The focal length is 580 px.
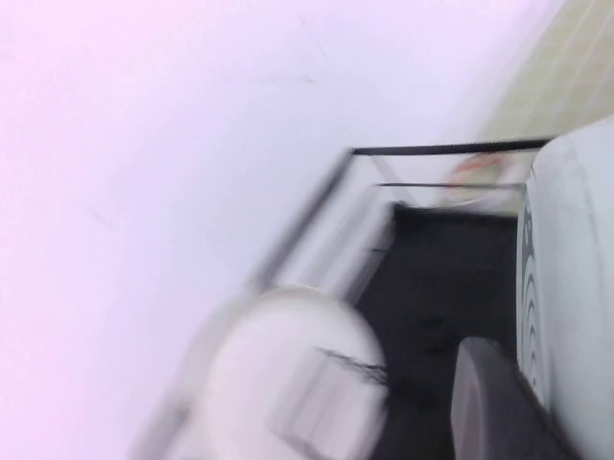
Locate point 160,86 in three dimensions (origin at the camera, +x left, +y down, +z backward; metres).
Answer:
(0.140, -0.149, -0.571)

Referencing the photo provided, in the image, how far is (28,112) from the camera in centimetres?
51.5

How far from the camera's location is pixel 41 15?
51.8 centimetres

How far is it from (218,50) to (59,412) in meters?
0.387

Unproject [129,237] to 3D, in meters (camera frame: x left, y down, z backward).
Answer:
(0.168, -0.001, -0.560)

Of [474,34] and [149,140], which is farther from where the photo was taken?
[474,34]

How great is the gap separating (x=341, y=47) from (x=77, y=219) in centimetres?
36.1

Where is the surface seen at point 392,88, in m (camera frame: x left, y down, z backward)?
(-0.113, -0.189, -0.734)

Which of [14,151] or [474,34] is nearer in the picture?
[14,151]

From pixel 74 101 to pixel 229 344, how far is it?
0.867 ft

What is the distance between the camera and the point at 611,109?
69.5 cm

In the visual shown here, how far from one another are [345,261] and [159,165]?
25.4cm

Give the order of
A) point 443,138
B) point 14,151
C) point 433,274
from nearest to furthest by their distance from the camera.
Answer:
point 14,151, point 433,274, point 443,138

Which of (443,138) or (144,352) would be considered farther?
(443,138)

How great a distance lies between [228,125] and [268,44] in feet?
0.341

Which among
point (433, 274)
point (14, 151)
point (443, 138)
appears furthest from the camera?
point (443, 138)

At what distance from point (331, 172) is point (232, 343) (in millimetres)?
275

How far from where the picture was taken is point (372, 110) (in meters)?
0.719

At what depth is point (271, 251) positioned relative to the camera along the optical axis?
2.107 ft

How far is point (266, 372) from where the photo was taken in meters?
0.504

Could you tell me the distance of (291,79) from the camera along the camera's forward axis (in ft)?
2.139

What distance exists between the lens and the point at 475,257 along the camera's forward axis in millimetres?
629

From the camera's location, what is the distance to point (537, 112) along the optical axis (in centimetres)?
79.8
